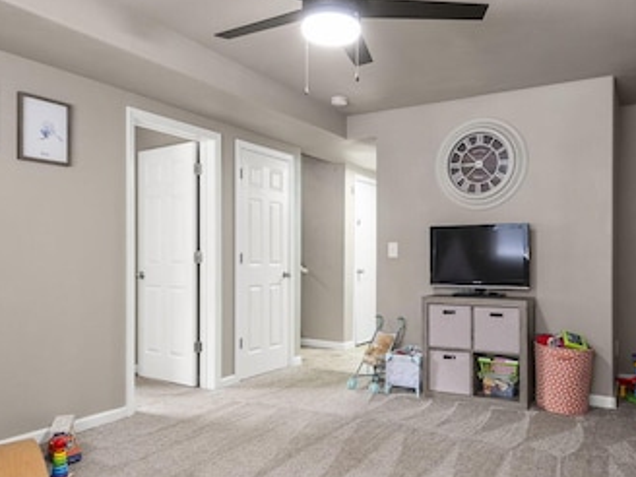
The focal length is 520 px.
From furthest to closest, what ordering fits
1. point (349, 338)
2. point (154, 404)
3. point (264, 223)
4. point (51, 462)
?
1. point (349, 338)
2. point (264, 223)
3. point (154, 404)
4. point (51, 462)

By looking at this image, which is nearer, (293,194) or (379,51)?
(379,51)

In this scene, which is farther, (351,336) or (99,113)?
(351,336)

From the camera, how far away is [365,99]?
4.41 metres

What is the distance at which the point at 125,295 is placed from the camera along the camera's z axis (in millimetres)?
3619

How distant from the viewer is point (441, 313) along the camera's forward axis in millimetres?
3916

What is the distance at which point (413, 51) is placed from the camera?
340 cm

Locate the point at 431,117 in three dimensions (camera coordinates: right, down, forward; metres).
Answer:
(0.96, -0.99, 4.44)

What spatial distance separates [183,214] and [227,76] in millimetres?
1266

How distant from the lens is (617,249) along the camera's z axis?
4.13 meters

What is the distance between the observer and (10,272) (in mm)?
3023

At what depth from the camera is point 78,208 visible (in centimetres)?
337

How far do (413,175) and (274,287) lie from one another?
5.44ft

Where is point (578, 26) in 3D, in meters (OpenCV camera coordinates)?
(1.47, -1.18, 3.00)

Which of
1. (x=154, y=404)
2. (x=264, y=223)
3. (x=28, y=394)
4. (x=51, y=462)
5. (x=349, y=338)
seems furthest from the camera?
(x=349, y=338)

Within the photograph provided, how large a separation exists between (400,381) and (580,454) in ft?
5.08

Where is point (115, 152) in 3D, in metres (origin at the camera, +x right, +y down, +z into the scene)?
(-1.32, -0.54, 3.60)

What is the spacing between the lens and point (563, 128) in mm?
3869

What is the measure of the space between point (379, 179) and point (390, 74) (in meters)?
1.08

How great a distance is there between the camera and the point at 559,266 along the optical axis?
3825mm

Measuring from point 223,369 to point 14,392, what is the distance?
167cm

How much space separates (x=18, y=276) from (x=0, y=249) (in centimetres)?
17
